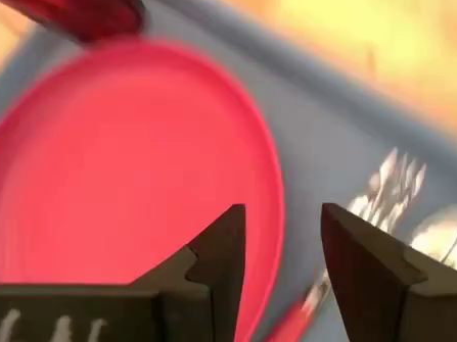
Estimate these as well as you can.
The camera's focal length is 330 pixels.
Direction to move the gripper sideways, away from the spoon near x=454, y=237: left.
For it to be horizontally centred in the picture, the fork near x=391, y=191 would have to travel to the left.
